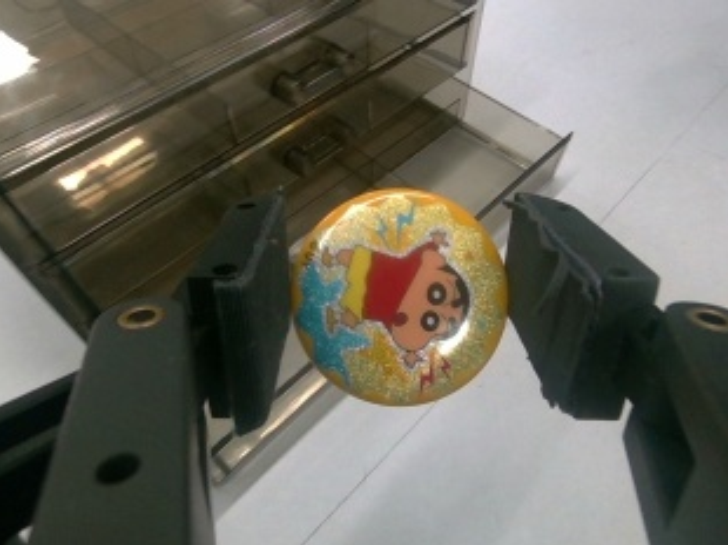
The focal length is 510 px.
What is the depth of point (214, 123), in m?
0.177
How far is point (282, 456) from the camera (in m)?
0.192
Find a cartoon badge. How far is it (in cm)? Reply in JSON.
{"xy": [400, 273], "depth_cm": 9.7}
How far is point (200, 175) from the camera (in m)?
0.183
